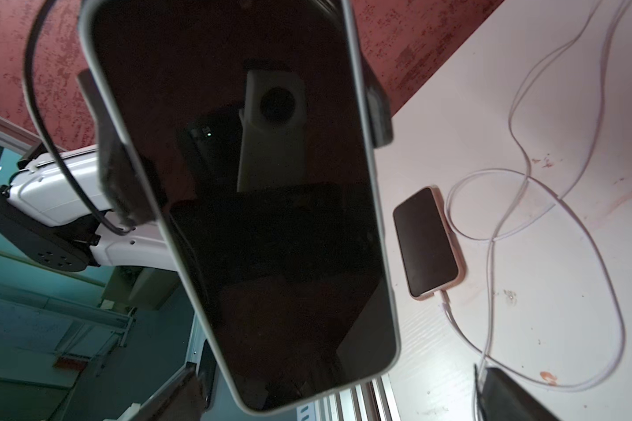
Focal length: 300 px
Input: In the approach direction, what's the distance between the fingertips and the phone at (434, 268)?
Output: 24.4 centimetres
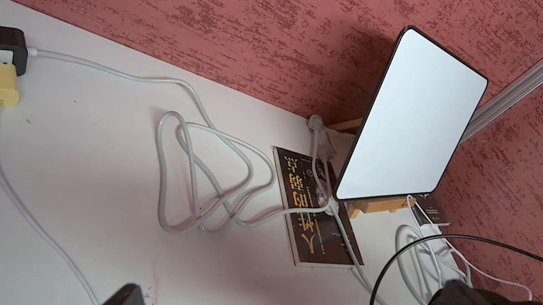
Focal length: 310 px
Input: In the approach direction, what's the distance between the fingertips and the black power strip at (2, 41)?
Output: 29.5 centimetres
